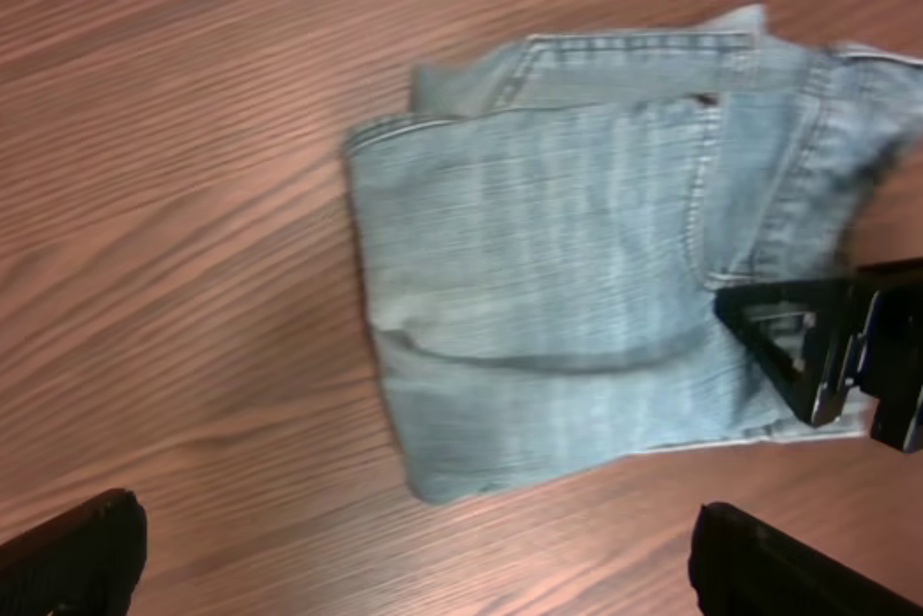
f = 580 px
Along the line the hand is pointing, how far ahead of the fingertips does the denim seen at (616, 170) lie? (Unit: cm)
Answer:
24.1 centimetres along the approach axis.
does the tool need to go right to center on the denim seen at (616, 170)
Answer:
Yes.
